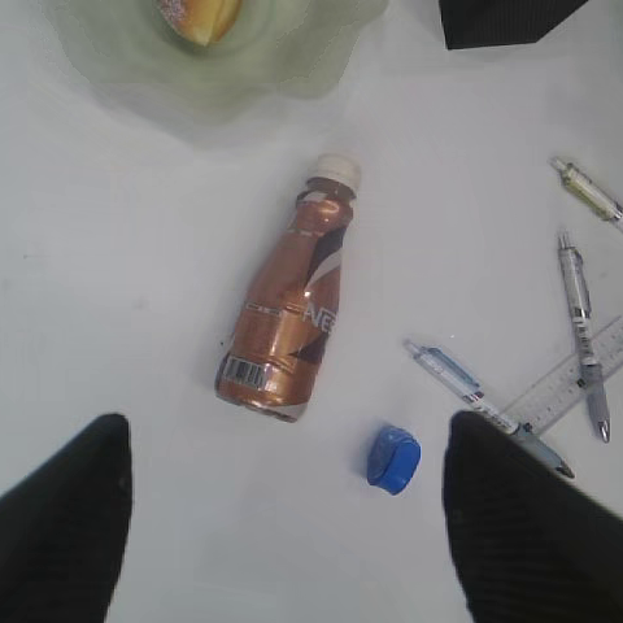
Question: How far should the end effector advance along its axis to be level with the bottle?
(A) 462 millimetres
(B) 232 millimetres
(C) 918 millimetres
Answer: B

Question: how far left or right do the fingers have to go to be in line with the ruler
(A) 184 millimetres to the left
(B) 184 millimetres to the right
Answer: B

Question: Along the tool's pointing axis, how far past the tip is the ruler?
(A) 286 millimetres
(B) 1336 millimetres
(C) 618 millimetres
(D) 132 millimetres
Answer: A

